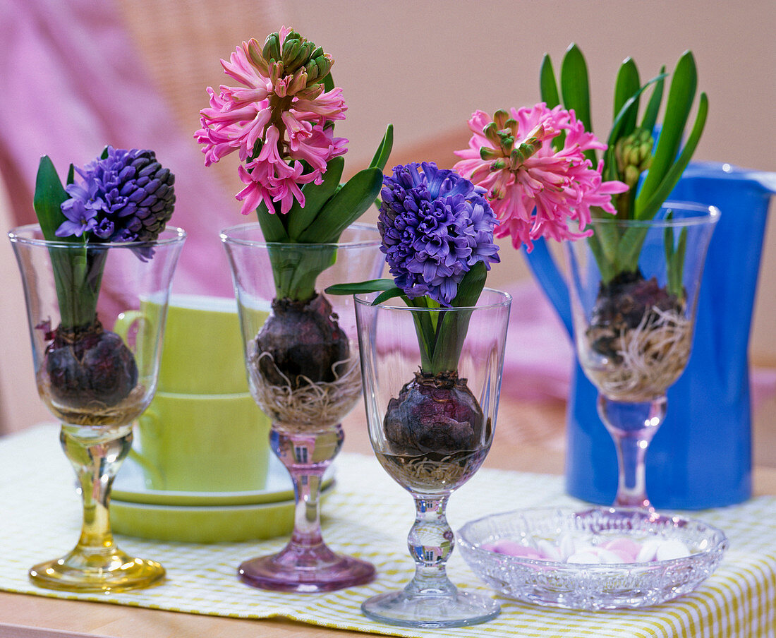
(1) Give me a length estimate for the green saucer located at (204, 521).
Solution: 0.125 m
(2) Tell me if the pink hyacinth flower located at (271, 130) would slide into a 0.04 m opening without touching the sides. Write 1 for yes and 0 for no.
Solution: 0
(3) Measure the stemmed glass vase located at (302, 382) for me, longest side.
Solution: 0.177 m
